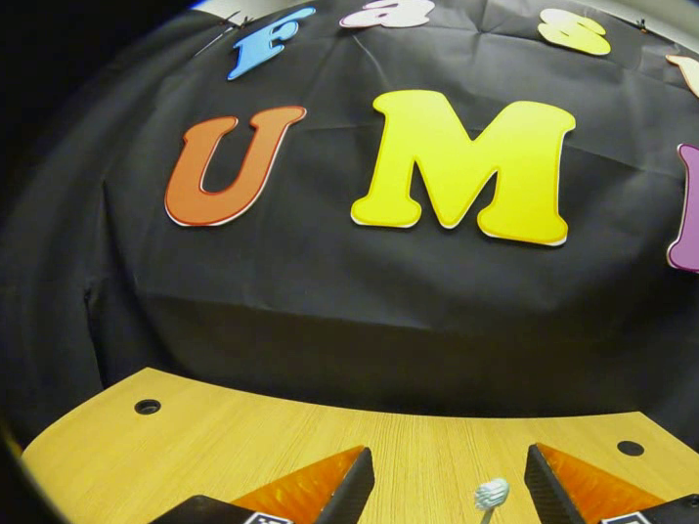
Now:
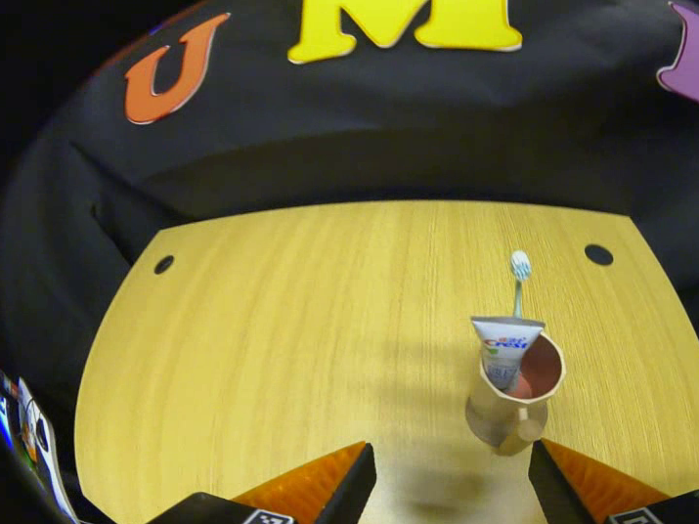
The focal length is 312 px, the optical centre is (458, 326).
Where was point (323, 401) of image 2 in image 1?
hidden
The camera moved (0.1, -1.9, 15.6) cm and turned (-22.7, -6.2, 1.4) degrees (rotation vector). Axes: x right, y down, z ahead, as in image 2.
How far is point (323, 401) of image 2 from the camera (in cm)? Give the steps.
In image 1: hidden, so can't triangulate
Depth by eye ~ 27.0 cm
